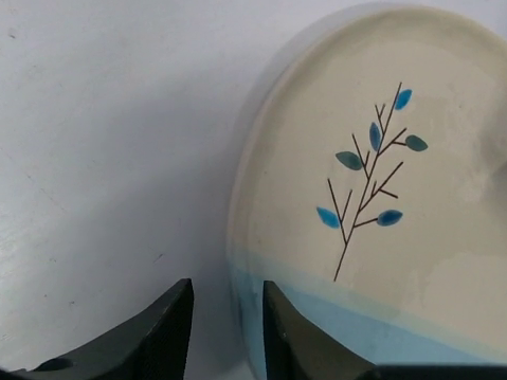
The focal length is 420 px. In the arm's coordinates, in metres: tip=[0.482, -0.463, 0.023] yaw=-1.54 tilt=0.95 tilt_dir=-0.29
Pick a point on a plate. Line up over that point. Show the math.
Plate: pixel (403, 156)
Going straight down, the gripper lands at: (222, 286)
Gap right in the image ≈ 0.078 m
Gap up in the image ≈ 0.053 m
Image right, in the arm's axes = (cos(yaw), sin(yaw)) = (cos(-1.54), sin(-1.54)) = (0.031, -1.000)
Image up, in the arm's axes = (-sin(yaw), cos(yaw)) = (1.000, 0.031)
Move = gap right * image right + gap up * image up = 0.078 * (0.031, -1.000) + 0.053 * (1.000, 0.031) = (0.055, -0.076) m
Target = tip + move = (0.482, -0.463) + (0.055, -0.076) = (0.537, -0.539) m
Length of the move = sqrt(0.055^2 + (-0.076)^2) = 0.094 m
Lined up already (within 0.02 m)? 0.094 >= 0.02, so no
